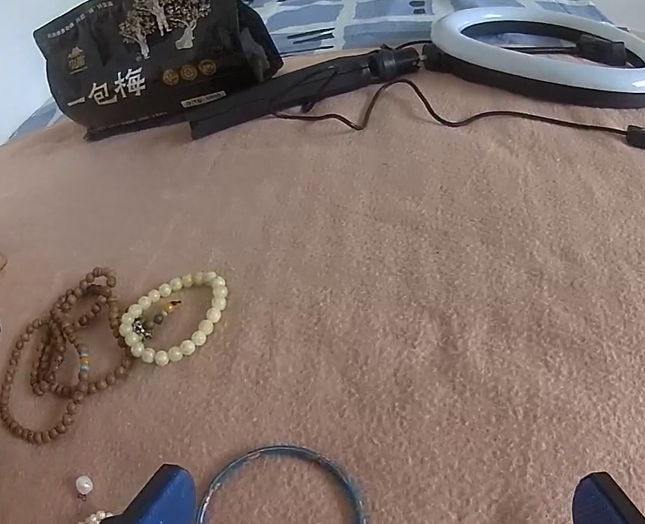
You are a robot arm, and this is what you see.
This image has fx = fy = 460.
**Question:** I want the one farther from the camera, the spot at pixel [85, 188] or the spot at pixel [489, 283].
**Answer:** The more distant is the spot at pixel [85, 188].

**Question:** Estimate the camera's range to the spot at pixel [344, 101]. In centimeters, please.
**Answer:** Its depth is about 37.6 cm.

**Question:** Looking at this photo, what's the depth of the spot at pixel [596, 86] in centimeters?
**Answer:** Roughly 30.4 cm from the viewpoint.

